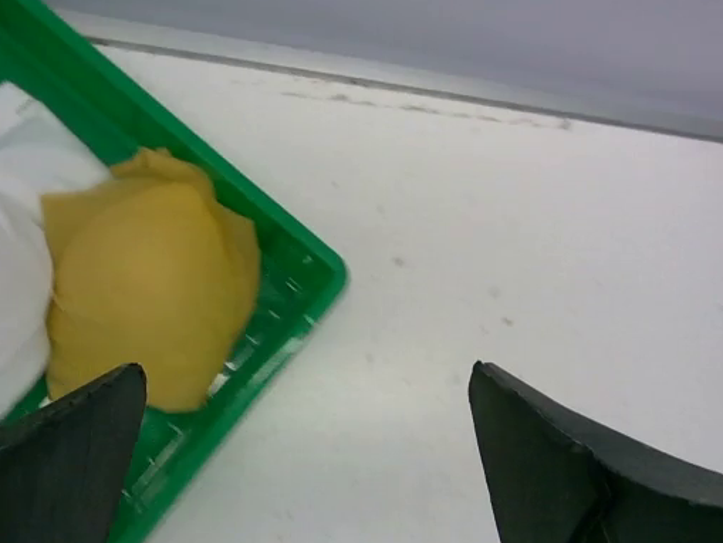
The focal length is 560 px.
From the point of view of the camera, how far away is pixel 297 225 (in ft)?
1.20

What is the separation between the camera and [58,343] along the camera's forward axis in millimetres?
335

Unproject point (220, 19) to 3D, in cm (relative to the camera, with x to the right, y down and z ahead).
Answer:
(-11.8, -21.2, 46.1)

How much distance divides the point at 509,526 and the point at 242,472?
0.961ft

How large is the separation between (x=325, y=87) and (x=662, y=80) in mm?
349

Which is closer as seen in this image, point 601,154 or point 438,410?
point 438,410

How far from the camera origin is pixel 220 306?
1.170 feet

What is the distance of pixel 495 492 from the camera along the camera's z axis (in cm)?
12.7

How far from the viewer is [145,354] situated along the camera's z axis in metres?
0.34

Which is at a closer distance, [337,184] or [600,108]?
[337,184]

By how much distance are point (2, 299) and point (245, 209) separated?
0.505 ft

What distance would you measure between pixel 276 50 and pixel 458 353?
294 mm

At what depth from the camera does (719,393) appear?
52.0cm

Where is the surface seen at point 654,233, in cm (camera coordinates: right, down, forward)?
(28.3, -3.6, 54.1)

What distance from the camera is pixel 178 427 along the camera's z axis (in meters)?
0.36

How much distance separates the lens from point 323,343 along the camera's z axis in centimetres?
41.3

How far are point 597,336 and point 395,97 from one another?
27.4cm

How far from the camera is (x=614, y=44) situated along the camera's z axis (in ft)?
1.67

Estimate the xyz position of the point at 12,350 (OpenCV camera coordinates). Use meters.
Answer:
(-0.198, 0.045, 0.305)

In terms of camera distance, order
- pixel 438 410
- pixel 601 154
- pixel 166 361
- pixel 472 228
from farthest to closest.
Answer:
1. pixel 601 154
2. pixel 472 228
3. pixel 438 410
4. pixel 166 361

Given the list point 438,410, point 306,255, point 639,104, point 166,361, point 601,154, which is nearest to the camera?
point 166,361

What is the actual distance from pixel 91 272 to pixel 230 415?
4.89 inches
